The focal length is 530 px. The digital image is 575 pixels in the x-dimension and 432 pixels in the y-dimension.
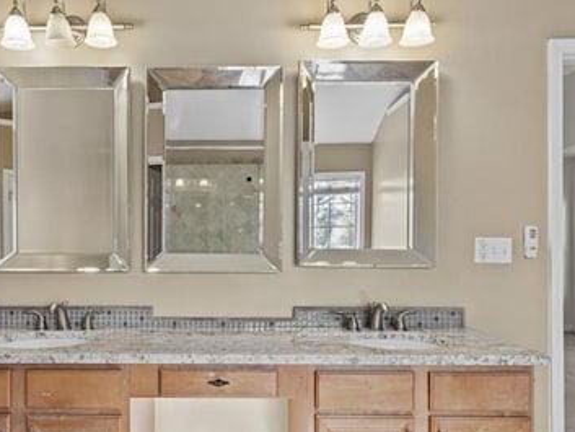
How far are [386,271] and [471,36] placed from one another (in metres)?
1.15

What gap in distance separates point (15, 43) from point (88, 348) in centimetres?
138

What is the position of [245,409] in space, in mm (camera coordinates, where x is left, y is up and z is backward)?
(202, -902, -2439)

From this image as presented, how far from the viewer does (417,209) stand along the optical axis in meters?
2.56

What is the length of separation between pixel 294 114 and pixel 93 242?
1106 mm

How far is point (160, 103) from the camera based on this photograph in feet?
8.01

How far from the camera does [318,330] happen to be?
248 cm

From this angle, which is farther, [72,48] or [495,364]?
[72,48]

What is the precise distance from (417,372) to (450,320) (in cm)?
69

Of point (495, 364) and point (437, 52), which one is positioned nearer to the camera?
point (495, 364)

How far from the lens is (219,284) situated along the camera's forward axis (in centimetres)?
249

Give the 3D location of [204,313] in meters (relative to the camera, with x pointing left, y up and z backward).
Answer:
(0.40, -0.46, -2.47)

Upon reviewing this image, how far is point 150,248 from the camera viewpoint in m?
2.42

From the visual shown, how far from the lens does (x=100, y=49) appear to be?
96.4 inches

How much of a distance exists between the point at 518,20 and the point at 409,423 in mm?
1887

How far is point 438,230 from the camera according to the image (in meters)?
2.59

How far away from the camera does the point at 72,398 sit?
1781 mm

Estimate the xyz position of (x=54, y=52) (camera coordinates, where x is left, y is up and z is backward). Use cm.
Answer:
(110, 77, -243)

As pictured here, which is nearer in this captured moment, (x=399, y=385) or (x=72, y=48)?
(x=399, y=385)

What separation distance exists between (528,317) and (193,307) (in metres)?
1.55

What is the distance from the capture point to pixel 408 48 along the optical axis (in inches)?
103
